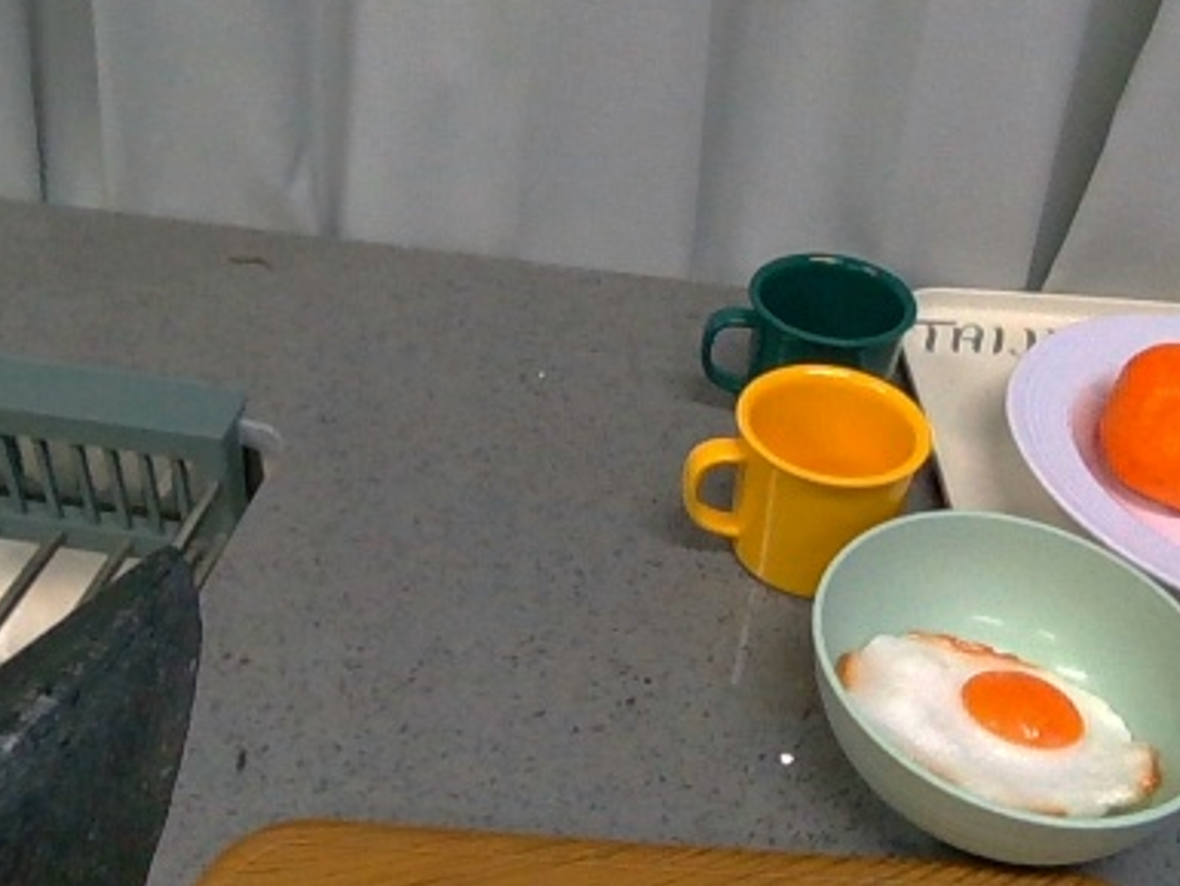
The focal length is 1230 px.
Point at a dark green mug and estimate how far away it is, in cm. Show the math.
Position in the image: (822, 308)
Endpoints: (705, 329), (916, 307)
Size in the image = √((916 − 705)² + (329 − 307)²) = 212 px
Real size ≈ 9.7 cm
Distance from the camera = focal length × real size / size in the image = 1230 × 9.7 / 212 = 56.3 cm
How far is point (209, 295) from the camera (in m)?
0.669
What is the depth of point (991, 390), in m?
0.622
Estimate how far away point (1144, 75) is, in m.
0.597
